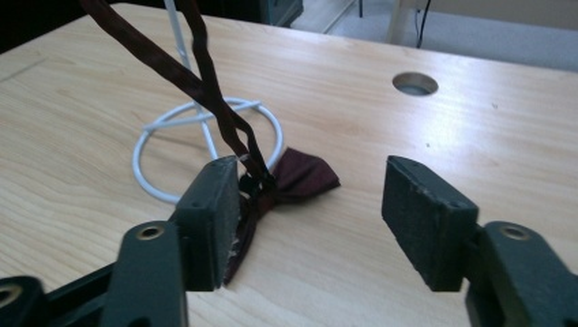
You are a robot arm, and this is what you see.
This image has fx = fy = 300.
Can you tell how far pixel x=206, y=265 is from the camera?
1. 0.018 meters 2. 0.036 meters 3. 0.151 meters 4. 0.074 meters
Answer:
4
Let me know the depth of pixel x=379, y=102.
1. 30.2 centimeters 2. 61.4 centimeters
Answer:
1
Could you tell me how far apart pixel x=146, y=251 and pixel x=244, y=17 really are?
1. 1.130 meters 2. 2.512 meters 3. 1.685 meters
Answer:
3
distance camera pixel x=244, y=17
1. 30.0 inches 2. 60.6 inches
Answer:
2
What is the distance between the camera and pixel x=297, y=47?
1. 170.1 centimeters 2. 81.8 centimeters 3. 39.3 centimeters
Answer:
3
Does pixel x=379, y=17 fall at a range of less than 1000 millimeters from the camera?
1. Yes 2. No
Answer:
2
